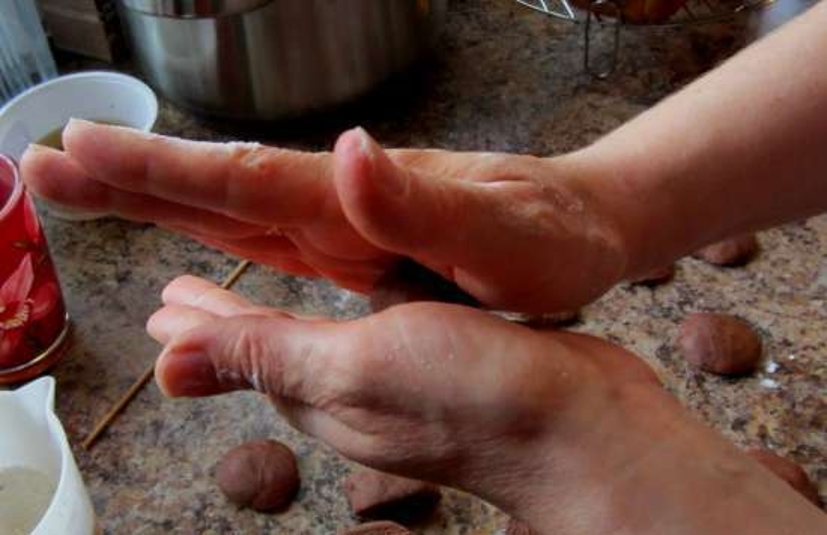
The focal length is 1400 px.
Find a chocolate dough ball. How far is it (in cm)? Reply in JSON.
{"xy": [259, 475], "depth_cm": 49.7}
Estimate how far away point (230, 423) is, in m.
0.53
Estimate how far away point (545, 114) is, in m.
0.67
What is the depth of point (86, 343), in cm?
57.0
